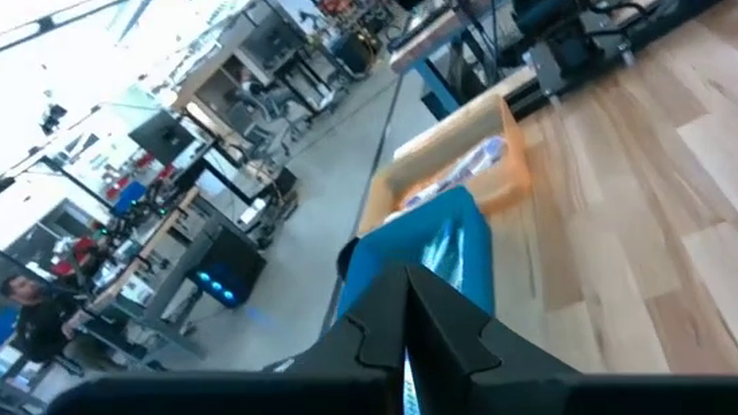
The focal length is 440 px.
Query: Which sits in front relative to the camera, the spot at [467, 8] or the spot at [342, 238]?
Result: The spot at [467, 8] is nearer the lens.
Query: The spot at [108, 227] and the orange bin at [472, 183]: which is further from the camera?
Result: The spot at [108, 227] is further.
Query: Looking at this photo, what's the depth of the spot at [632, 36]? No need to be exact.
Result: It's 0.6 m away.
